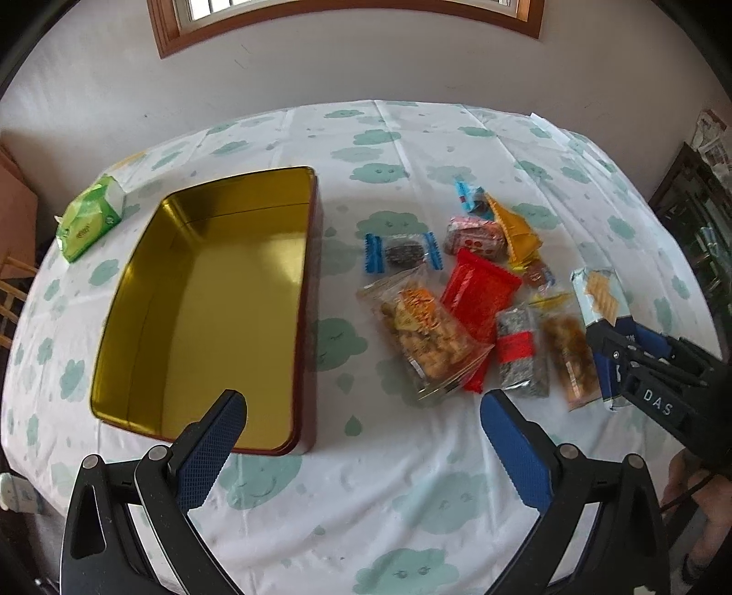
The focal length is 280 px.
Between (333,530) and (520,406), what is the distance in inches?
6.17

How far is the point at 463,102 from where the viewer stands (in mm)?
909

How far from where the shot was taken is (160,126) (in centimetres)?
83.4

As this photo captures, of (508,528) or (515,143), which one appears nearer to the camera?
(508,528)

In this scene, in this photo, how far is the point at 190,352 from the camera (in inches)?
7.93

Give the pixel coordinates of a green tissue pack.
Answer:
[89, 218]

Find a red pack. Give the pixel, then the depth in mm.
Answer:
(481, 293), 208 mm

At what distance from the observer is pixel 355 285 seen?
228 mm

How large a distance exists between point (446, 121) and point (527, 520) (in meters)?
0.536

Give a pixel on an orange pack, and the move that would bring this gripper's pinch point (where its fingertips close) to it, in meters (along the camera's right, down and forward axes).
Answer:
[517,229], offset (0.129, -0.103, 0.075)

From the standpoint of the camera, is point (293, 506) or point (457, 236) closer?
point (293, 506)

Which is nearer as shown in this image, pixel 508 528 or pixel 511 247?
pixel 508 528

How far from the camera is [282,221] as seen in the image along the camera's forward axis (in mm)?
267

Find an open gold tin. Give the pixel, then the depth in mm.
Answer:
(201, 302), 223 mm

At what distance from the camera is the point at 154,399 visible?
18.0 centimetres

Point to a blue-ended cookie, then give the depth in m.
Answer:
(403, 252), 0.224 m

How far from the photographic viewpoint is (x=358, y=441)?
0.171m

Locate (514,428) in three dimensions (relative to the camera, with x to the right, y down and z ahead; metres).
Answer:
(0.050, 0.039, 0.079)

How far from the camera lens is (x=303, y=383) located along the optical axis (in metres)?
0.148

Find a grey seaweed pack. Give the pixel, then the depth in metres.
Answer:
[519, 348], 0.163 metres

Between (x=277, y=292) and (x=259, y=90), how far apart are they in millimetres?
1117

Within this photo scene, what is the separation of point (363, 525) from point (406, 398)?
0.306ft

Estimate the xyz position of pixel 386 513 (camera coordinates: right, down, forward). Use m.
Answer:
(0.014, 0.129, 0.147)
